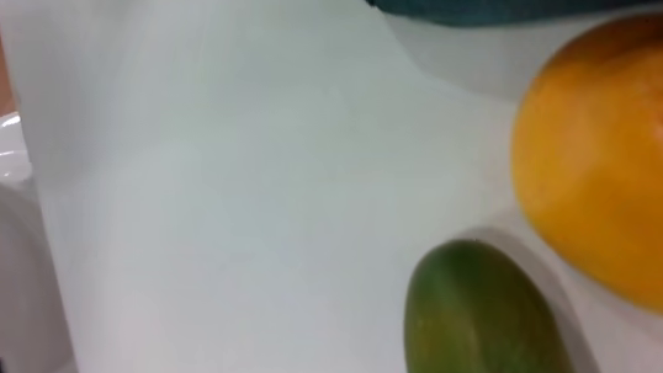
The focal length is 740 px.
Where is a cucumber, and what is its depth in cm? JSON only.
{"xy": [491, 341], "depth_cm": 17.1}
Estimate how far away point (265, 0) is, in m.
0.24
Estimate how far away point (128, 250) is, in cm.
24.9
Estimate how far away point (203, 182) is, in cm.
24.0
